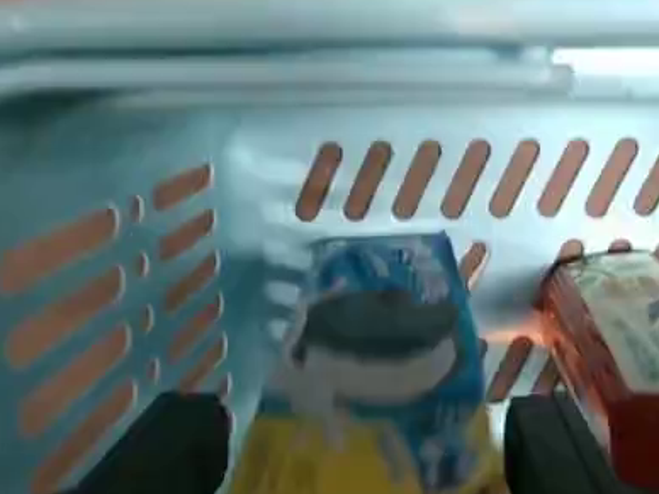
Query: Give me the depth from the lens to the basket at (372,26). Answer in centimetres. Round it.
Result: 11 centimetres
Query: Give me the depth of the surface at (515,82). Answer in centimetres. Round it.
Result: 11 centimetres
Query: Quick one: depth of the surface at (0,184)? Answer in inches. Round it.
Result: 6 inches
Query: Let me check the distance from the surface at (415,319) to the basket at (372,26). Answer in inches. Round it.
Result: 5 inches
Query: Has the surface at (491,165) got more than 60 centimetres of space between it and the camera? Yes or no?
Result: no
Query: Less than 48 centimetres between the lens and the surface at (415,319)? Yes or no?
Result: yes
